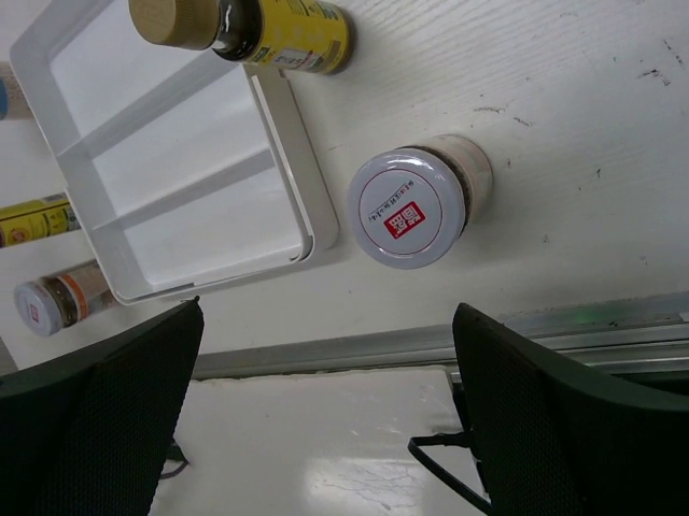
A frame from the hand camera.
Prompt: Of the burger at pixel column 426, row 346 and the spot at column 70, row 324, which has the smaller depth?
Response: No burger in view, so I can't say.

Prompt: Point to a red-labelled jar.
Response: column 415, row 204

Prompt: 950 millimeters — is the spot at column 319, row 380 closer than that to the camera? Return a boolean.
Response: true

